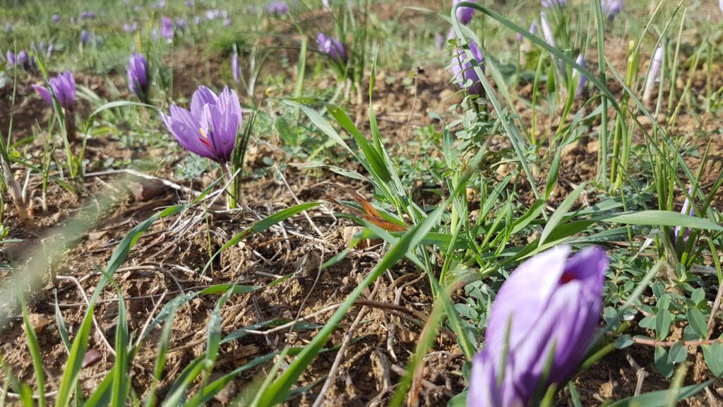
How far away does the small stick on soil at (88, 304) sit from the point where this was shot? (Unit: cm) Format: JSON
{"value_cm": 34.3}
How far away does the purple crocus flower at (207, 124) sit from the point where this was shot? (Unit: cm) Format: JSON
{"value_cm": 37.6}
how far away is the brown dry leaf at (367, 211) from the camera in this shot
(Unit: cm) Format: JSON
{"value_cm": 36.7}
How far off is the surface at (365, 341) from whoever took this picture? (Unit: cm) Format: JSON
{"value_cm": 33.0}
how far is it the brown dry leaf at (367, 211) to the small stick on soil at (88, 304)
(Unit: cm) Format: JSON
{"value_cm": 14.6}
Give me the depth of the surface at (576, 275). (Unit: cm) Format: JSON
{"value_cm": 23.0}
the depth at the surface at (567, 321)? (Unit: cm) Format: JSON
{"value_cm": 22.6}
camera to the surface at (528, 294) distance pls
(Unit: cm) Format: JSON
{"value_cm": 23.0}
